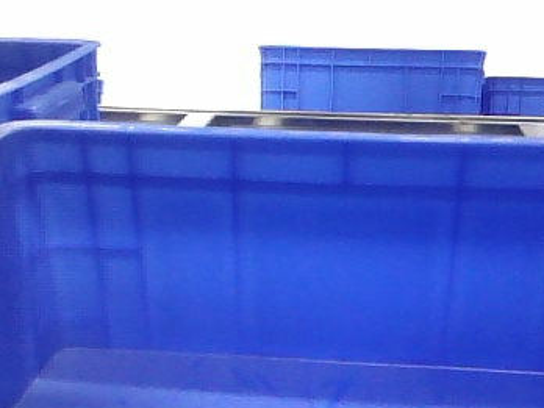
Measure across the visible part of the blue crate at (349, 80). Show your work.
Real size: about 42.1 cm
Edges: (261, 77), (481, 83)
Apparent size = sqrt((481 - 261)^2 + (83 - 77)^2) = 220 px
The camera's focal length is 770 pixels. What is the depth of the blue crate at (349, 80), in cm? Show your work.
Distance = focal length * real size / apparent size = 770 * 42.1 / 220 = 147.3 cm
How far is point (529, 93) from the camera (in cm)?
177.3
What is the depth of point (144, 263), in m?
0.51
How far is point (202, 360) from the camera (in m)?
0.53
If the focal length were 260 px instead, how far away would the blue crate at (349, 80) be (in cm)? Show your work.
Distance = focal length * real size / apparent size = 260 * 42.1 / 220 = 49.8 cm
